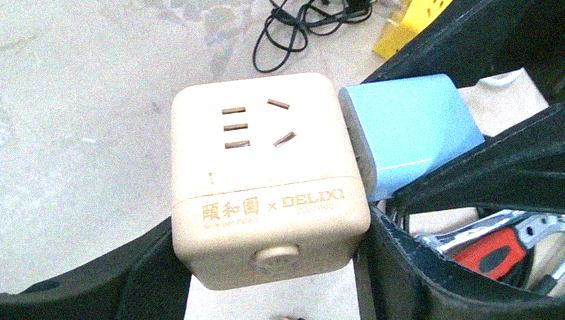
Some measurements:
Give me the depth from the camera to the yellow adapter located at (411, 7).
29.5 cm
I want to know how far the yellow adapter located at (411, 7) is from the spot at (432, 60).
18.3 cm
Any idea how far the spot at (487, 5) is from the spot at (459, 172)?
5.8 cm
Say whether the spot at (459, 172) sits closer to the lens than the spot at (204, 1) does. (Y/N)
Y
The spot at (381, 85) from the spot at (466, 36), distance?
3.6 cm
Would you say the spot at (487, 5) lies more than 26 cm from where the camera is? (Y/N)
N
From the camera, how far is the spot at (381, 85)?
13.5 cm
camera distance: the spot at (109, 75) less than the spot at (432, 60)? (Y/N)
N
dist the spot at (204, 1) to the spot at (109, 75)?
10.0 cm
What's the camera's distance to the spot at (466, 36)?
13.3 cm
